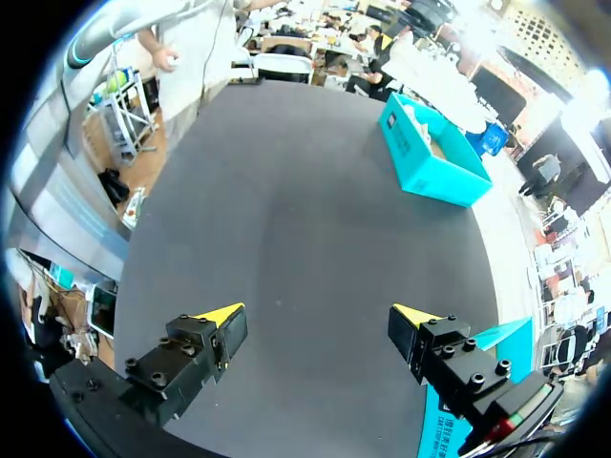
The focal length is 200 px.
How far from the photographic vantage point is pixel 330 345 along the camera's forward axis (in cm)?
30.3

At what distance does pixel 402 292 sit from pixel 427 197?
309 millimetres

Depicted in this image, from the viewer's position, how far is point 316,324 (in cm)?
31.5

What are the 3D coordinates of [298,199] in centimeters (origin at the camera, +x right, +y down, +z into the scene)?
(-4.4, -7.4, 41.9)

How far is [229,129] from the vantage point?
1.596ft

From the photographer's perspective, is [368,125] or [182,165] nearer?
[182,165]

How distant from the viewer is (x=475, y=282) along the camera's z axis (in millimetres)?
426

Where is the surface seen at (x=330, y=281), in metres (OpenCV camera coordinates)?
(0.021, 0.083, 0.355)

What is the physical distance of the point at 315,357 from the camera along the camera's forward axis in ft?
0.947

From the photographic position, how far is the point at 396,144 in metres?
0.534

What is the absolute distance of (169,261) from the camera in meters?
0.301

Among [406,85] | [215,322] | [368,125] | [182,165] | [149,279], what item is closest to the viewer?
[215,322]

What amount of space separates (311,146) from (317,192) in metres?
0.161

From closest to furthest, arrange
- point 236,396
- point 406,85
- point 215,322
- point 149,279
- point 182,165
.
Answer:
point 215,322 < point 236,396 < point 149,279 < point 406,85 < point 182,165

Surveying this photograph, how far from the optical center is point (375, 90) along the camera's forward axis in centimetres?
145.2

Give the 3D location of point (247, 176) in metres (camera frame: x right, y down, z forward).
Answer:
(-0.161, -0.130, 0.420)

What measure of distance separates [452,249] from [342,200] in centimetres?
32.7

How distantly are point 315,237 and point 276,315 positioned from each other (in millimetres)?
164

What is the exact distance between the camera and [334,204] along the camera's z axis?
0.433m

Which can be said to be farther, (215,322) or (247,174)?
(247,174)

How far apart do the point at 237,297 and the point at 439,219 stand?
0.530m

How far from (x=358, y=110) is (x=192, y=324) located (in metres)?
0.837

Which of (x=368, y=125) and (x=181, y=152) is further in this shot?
(x=368, y=125)
